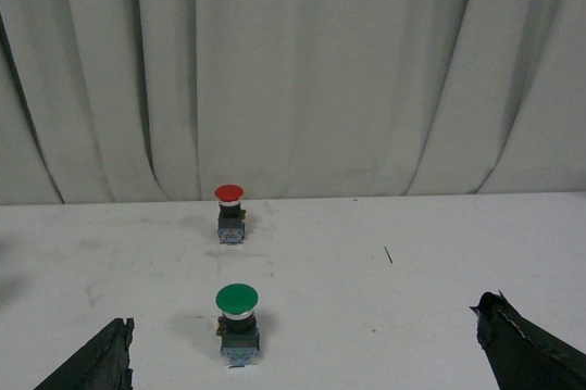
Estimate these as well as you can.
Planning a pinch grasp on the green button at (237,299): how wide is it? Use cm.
About 4 centimetres.
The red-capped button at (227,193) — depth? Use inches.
About 22 inches.
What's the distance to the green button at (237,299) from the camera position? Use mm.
About 382 millimetres.
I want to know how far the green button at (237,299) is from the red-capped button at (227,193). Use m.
About 0.21 metres.
